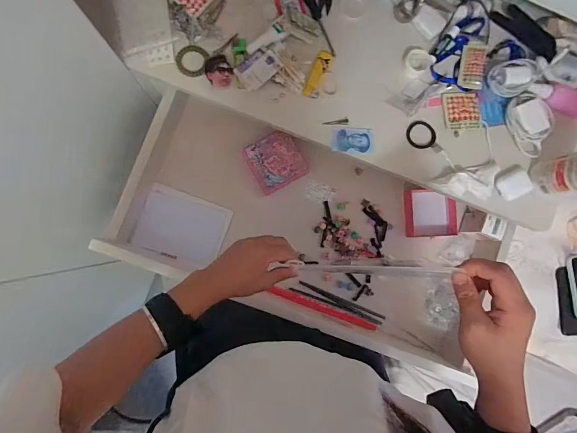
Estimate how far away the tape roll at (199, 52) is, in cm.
55.0
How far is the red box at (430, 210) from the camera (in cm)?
68.3
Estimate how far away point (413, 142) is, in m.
0.573
